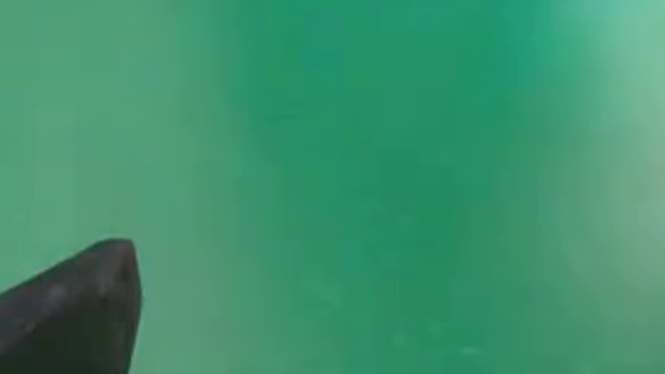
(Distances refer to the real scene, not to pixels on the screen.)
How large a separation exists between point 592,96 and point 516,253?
0.364ft

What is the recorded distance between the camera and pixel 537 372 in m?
0.237

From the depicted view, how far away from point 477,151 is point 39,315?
24.9cm

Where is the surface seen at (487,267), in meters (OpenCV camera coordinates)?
(0.053, 0.027, 0.266)

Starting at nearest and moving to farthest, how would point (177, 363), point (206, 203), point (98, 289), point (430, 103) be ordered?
point (98, 289) → point (177, 363) → point (206, 203) → point (430, 103)

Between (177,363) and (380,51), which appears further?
(380,51)

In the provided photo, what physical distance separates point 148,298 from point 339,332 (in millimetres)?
62

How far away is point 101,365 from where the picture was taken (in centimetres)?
9.5

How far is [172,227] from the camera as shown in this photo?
272 millimetres

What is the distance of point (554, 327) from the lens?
0.817 feet

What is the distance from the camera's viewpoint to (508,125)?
0.325 meters

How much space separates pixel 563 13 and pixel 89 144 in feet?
0.810

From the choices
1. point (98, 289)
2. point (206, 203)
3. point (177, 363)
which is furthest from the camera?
point (206, 203)

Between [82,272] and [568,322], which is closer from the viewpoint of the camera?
[82,272]

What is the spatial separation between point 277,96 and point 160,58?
5.8cm

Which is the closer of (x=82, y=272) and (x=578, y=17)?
(x=82, y=272)

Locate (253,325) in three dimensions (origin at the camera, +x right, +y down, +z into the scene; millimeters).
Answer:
(-24, 43, 244)

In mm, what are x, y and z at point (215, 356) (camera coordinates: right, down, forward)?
(-35, 50, 235)

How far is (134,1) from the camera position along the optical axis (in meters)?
0.377

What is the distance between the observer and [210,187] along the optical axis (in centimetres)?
28.8

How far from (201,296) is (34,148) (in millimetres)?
98

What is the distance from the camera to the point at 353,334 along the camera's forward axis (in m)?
0.243

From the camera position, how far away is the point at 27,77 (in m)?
0.327
